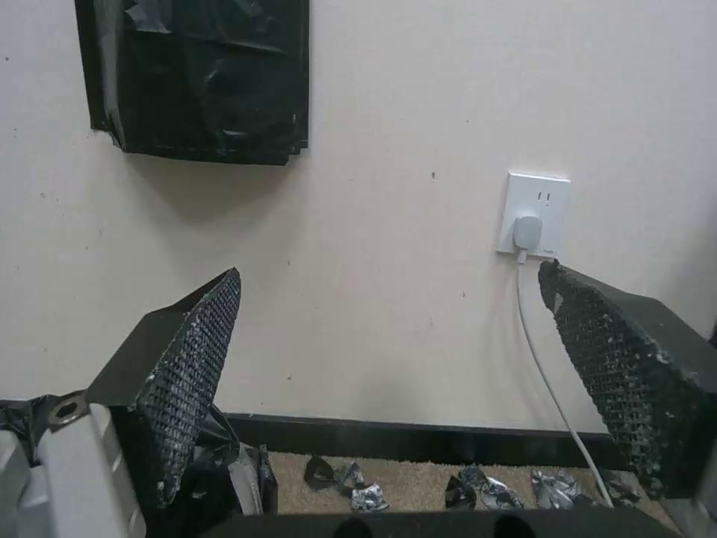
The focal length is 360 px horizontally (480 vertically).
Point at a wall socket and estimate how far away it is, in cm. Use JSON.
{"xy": [541, 196], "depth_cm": 52.7}
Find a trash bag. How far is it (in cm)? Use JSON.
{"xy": [193, 81], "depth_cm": 38.9}
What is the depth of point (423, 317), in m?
0.574
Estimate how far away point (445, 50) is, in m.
0.476
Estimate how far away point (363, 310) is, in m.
0.570
